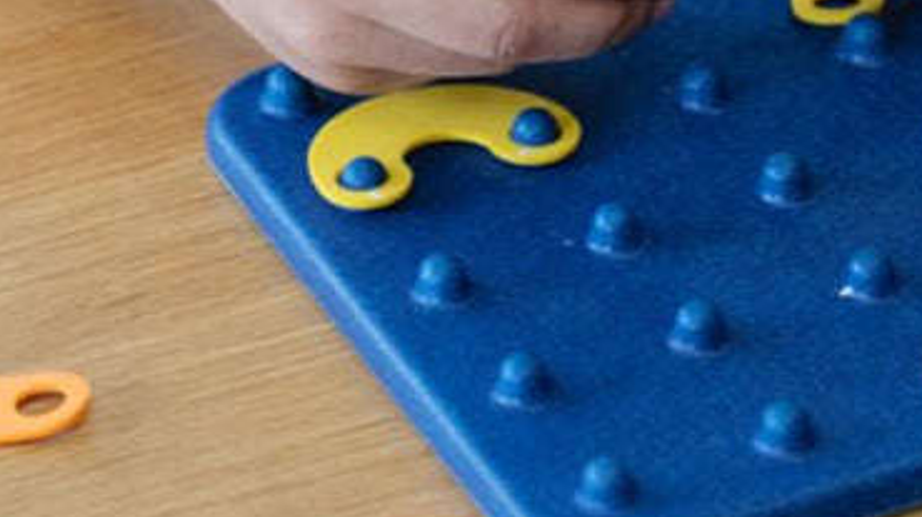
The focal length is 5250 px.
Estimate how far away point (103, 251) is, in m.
1.138
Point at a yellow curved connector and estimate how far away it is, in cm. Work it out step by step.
Pixel: (431, 121)
Edge pixels: (306, 163), (568, 111)
Span in pixels = √((568 - 306)² + (163 - 111)²) = 267 px
Real span ≈ 5.8 cm
Depth = focal length × real span / span in pixels = 5250 × 5.8 / 267 = 114.0 cm
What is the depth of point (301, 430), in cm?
108.1
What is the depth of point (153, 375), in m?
1.098
